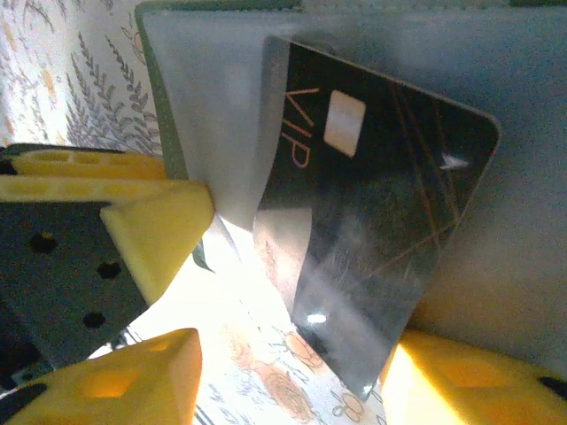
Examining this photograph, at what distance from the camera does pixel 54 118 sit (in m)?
0.236

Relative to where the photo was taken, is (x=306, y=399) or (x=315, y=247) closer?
(x=315, y=247)

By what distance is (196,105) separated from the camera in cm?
10.6

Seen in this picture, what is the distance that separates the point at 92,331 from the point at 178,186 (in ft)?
0.166

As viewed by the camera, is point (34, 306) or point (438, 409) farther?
point (34, 306)

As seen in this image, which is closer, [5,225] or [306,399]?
[5,225]

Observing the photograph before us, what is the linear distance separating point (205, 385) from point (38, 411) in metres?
0.192

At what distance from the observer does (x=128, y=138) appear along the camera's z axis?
171 mm

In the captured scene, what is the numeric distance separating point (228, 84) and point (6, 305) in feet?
0.270

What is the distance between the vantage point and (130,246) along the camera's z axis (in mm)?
96

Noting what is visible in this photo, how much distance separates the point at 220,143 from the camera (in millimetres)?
106

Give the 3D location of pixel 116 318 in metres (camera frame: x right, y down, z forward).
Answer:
(-0.051, 0.032, 0.104)

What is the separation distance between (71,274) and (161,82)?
0.212 feet

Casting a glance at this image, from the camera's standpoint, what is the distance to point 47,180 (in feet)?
0.331

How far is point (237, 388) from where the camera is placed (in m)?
0.194

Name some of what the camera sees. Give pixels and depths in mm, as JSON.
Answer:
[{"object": "black credit card", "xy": [372, 221], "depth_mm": 74}, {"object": "card holder", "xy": [523, 97], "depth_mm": 54}]

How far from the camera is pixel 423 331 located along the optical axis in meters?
0.086

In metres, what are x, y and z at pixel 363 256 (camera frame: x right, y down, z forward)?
(0.018, 0.010, 0.080)
